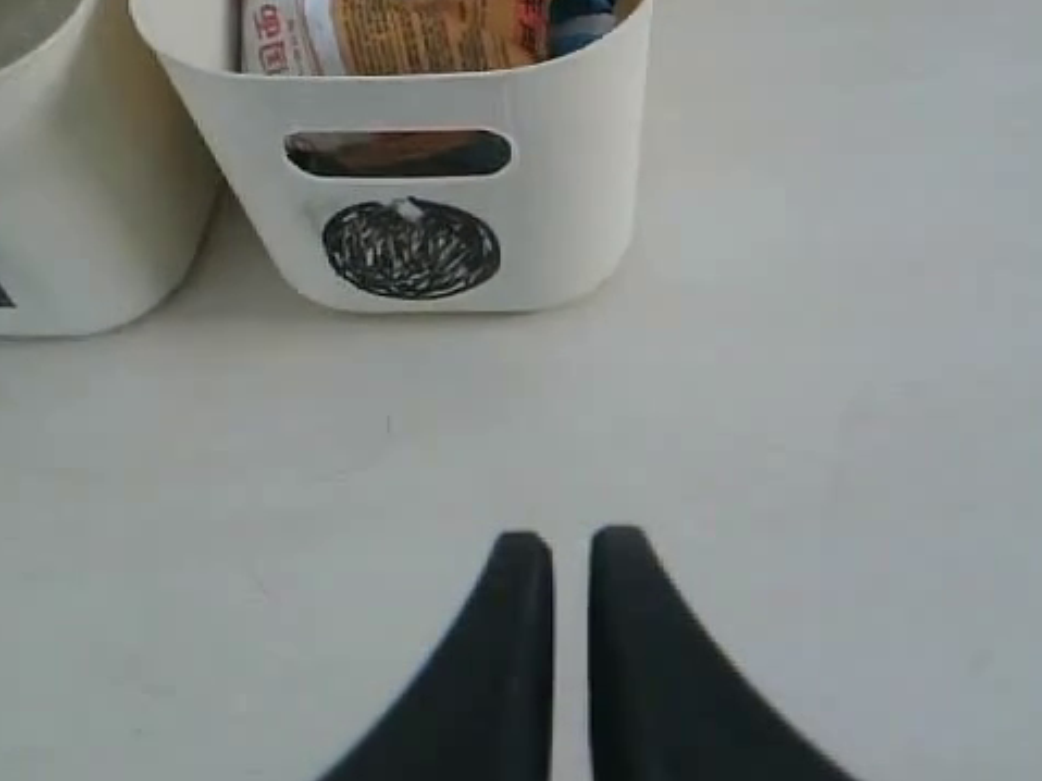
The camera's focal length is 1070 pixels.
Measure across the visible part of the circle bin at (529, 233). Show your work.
Real size ≈ 15.5 cm
Edges: (172, 77), (644, 77)
Size in the image = 644 - 172 = 472 px
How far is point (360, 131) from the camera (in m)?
0.350
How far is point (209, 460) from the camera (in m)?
0.421
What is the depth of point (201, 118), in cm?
36.0
